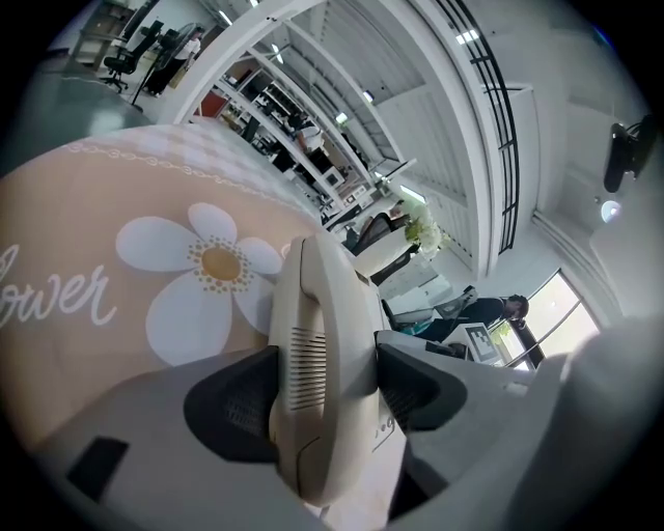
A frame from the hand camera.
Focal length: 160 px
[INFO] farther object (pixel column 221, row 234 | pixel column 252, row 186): pixel column 252, row 186
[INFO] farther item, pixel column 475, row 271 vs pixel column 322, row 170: pixel column 475, row 271
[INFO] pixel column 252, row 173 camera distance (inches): 11.8
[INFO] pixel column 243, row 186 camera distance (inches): 9.6
